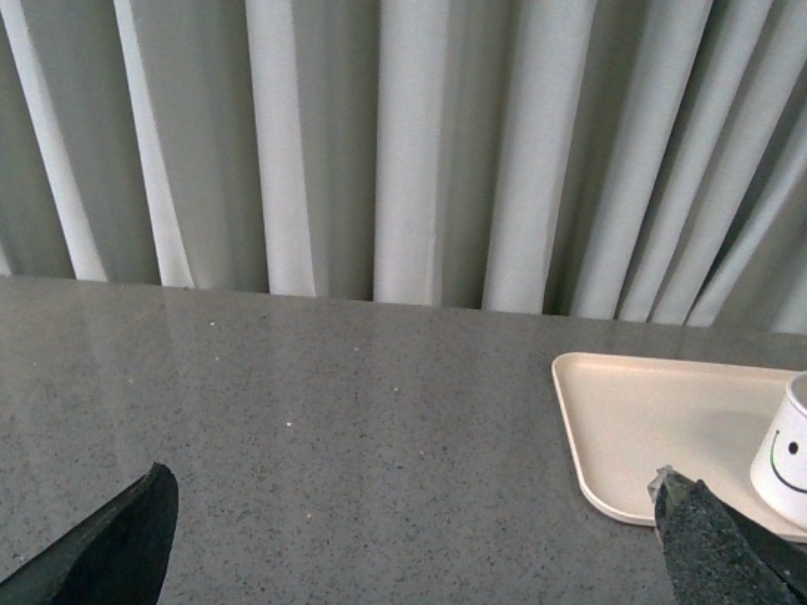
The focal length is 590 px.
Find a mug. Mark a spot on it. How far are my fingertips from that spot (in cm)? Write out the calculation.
Where the fingertips would meet: pixel (410, 488), depth ≈ 10.2 cm
Mug: pixel (791, 469), depth ≈ 40.2 cm
Ahead = object depth - fingertip depth = 40.2 - 10.2 = 30.0 cm
Right of the fingertips ≈ 28.9 cm
Down from the fingertips ≈ 5.1 cm
Total distance = sqrt(ahead^2 + right^2 + down^2) = sqrt(30.0^2 + 28.9^2 + 5.1^2) = 42.0 cm
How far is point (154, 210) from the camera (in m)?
0.680
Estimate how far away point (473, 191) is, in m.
0.666
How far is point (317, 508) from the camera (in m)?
0.427
